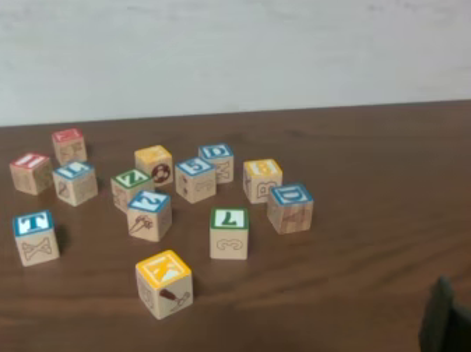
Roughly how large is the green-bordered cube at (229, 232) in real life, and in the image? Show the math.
Real span ≈ 4.0 cm
Opposite edges: (229, 208), (229, 259)
Span in pixels = 259 − 208 = 51 px
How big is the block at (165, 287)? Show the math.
Real span ≈ 4.1 cm
Opposite edges: (153, 257), (176, 311)
Span in pixels = √((176 − 153)² + (311 − 257)²) = 59 px
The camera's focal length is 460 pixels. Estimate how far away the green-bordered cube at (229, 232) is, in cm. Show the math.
Distance from the camera = focal length × real span ÷ span in pixels = 460 × 4.0 ÷ 51 = 36.1 cm
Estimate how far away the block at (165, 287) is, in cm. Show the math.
Distance from the camera = focal length × real span ÷ span in pixels = 460 × 4.1 ÷ 59 = 32.0 cm
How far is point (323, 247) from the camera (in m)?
0.374
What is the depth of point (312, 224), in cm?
40.3
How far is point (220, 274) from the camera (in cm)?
35.1
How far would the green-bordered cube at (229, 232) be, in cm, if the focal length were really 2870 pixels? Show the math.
Distance from the camera = focal length × real span ÷ span in pixels = 2870 × 4.0 ÷ 51 = 225.1 cm
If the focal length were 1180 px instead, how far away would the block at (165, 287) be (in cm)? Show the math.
Distance from the camera = focal length × real span ÷ span in pixels = 1180 × 4.1 ÷ 59 = 82.0 cm
